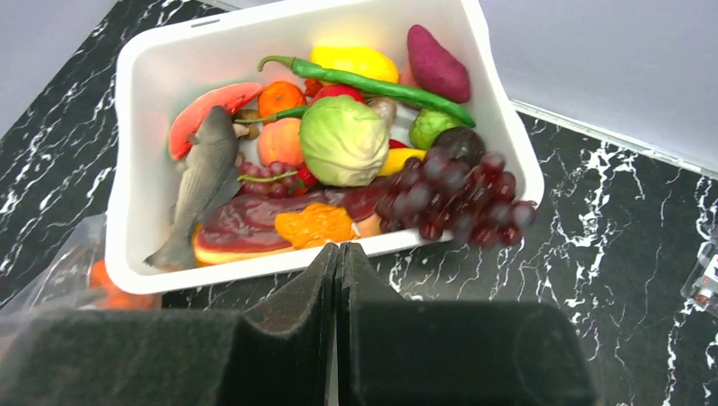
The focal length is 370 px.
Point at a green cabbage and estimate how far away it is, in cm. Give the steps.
Position in the image: (342, 128)
Endpoints: (344, 95), (344, 186)
Span in the image = 186 - 95 = 91 px
Real span ≈ 9.3 cm
Distance = focal length × real span / span in the image = 370 × 9.3 / 91 = 37.8 cm
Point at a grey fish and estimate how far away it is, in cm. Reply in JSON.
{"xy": [210, 158], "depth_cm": 43.1}
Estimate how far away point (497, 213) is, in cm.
31.8
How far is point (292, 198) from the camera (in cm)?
41.1
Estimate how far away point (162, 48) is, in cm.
44.0
